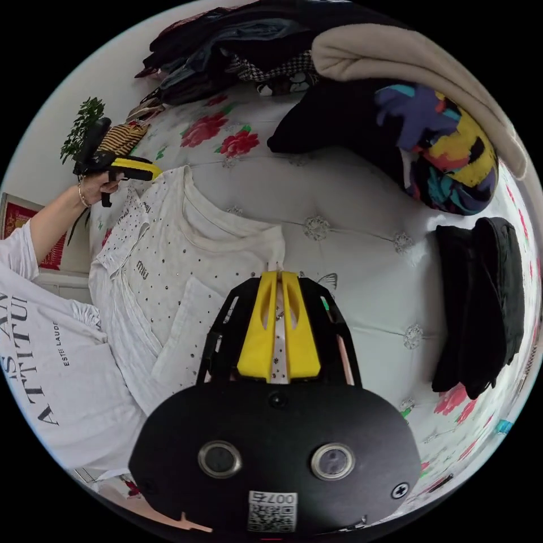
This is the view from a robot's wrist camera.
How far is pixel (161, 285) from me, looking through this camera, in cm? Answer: That's 23.4cm.
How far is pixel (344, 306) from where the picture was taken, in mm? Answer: It's about 175mm away.
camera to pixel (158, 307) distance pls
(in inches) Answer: Depth: 9.1in.
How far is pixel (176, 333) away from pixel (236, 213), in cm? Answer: The distance is about 20.6cm.
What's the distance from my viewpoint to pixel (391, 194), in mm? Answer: Pixel (391, 194) sits about 171mm away.
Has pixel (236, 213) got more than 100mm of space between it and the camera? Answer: yep
